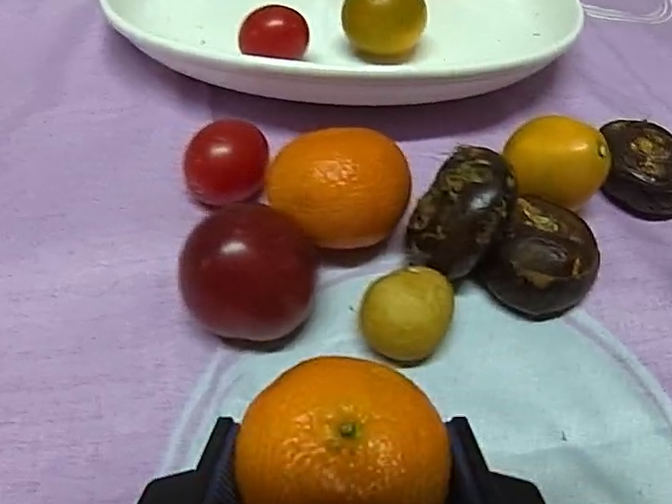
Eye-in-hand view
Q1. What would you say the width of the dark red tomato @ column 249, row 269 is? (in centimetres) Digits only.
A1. 3.7

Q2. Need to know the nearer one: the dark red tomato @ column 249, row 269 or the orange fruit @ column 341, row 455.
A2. orange fruit

